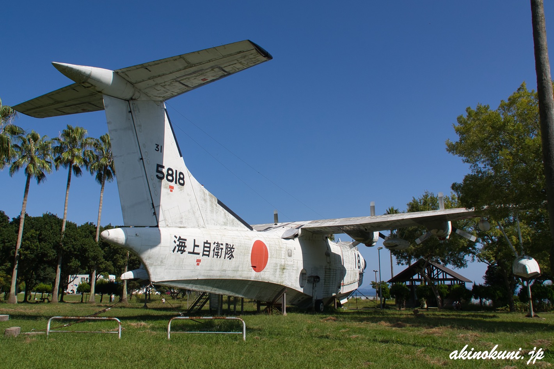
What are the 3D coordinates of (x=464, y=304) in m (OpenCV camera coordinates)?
(15.09, 9.62, 29.75)

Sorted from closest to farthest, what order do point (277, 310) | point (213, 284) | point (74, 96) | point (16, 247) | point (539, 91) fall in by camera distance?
1. point (539, 91)
2. point (74, 96)
3. point (213, 284)
4. point (277, 310)
5. point (16, 247)

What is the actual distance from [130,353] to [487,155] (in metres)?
15.4

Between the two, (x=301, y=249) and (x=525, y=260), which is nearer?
(x=525, y=260)

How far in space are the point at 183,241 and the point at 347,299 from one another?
16335 millimetres

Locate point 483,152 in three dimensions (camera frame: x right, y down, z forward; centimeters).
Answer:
(892, -137, 1596)

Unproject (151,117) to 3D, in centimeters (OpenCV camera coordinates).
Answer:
(-395, -212, 1167)

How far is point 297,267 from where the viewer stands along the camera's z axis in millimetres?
17859

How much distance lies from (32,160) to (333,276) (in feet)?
79.0

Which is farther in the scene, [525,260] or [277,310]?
[277,310]

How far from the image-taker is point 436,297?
95.5 ft

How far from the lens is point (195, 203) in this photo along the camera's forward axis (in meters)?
13.0

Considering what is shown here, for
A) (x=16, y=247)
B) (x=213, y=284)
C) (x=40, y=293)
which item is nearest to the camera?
(x=213, y=284)

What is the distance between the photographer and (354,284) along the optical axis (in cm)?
2425

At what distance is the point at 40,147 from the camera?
2927 cm

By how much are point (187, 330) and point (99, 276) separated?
58465 millimetres

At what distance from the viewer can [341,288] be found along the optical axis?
72.4ft

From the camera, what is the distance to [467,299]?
29578 mm

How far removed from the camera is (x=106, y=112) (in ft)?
34.7

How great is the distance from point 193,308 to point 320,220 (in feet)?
27.6

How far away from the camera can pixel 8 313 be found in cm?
1708

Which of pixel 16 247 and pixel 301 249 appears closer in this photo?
pixel 301 249

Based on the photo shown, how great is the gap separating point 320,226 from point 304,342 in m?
9.47
